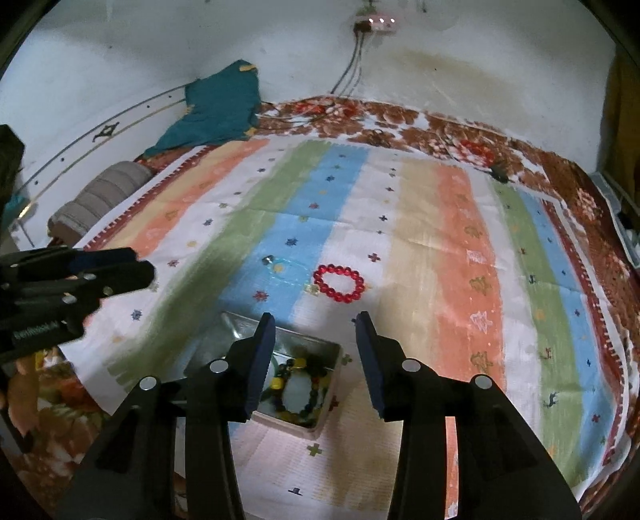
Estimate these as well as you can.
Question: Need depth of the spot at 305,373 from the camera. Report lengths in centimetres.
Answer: 26.5

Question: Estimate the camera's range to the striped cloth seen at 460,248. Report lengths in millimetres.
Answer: 398

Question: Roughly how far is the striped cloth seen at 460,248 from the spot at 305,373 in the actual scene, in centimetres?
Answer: 34.2

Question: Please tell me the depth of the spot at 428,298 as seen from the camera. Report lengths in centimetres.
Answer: 33.4

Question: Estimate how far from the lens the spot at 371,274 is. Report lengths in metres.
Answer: 0.366

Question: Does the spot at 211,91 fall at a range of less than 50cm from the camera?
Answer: no

